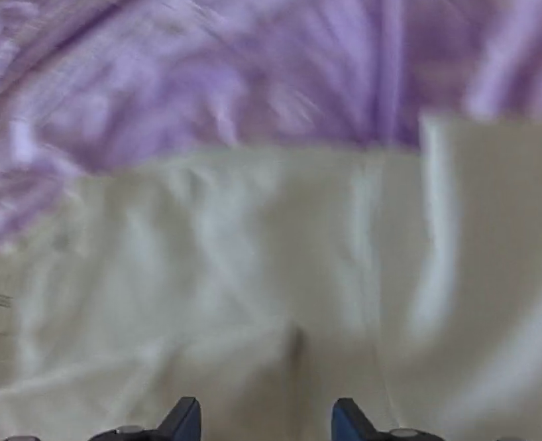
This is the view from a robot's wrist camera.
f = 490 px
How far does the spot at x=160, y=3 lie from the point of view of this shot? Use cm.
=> It's about 45.0cm away.
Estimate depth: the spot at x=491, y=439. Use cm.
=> That's 14.1cm.
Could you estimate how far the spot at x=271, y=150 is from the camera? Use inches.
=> The depth is 9.8in.
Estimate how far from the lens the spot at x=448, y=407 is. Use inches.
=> Looks like 6.2in.
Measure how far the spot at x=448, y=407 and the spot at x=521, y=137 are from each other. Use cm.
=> Just about 11.8cm.
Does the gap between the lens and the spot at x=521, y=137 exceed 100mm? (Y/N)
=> Y
